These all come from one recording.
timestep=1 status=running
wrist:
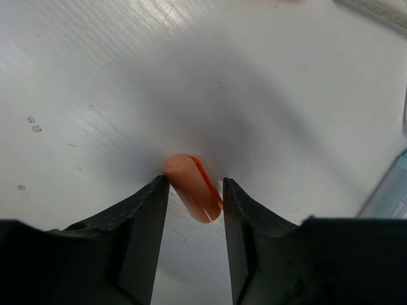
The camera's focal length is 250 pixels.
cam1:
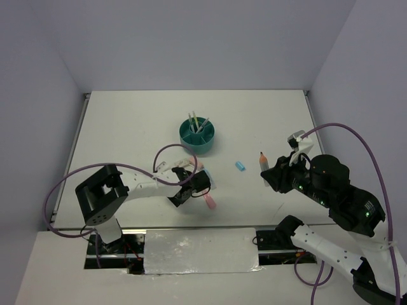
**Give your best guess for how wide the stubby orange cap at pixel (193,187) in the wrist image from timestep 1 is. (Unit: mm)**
about 21 millimetres

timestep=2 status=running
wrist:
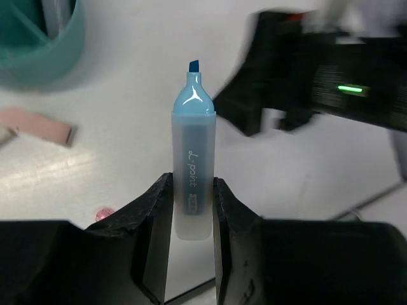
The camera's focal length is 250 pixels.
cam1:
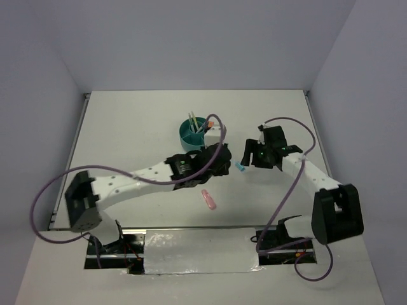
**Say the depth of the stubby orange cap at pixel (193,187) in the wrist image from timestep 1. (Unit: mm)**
about 137 millimetres

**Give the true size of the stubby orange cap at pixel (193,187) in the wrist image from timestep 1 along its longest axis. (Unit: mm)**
about 44 millimetres

